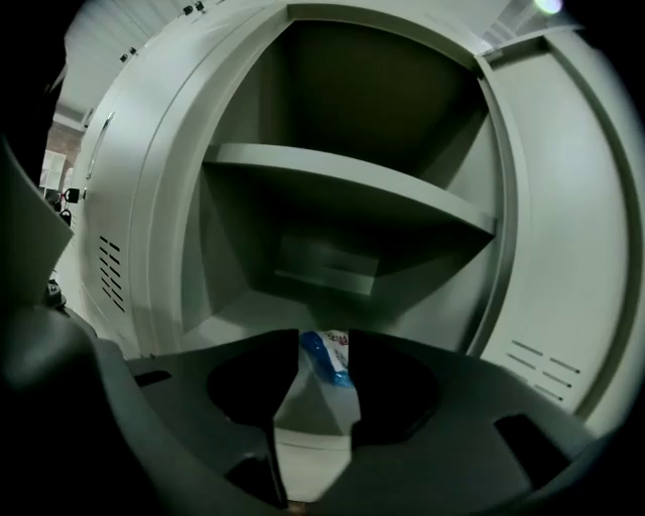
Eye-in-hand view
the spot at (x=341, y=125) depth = 32 cm
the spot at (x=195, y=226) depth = 13 cm
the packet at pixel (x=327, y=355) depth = 14 cm
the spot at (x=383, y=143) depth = 35 cm
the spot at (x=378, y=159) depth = 43 cm
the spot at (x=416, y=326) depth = 22 cm
